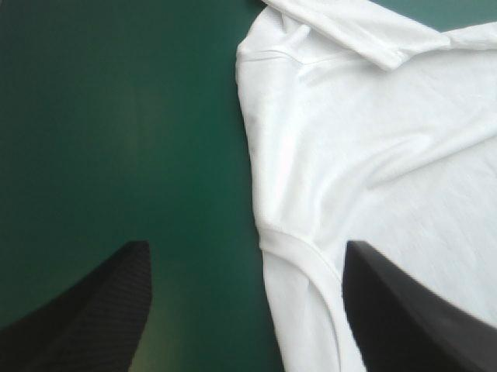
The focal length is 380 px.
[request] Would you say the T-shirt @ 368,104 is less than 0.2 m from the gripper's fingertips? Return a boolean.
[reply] False
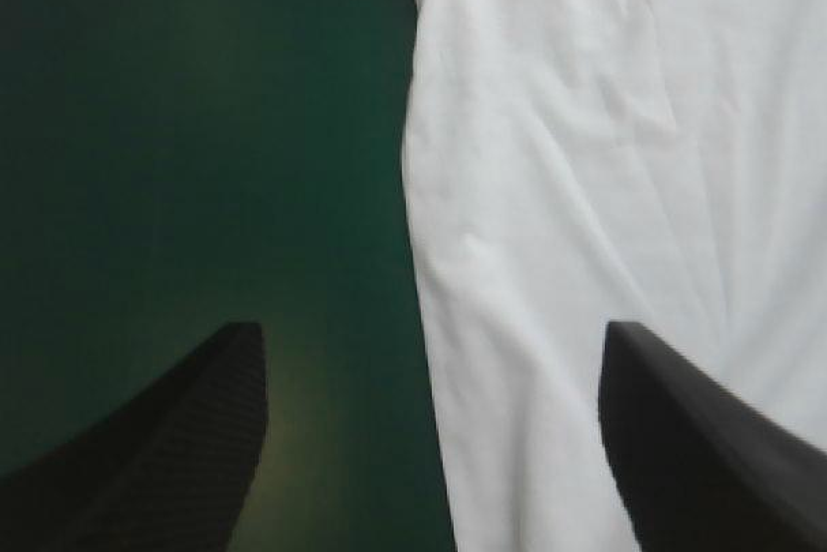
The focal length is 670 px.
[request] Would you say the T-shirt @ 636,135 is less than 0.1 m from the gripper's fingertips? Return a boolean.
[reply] False
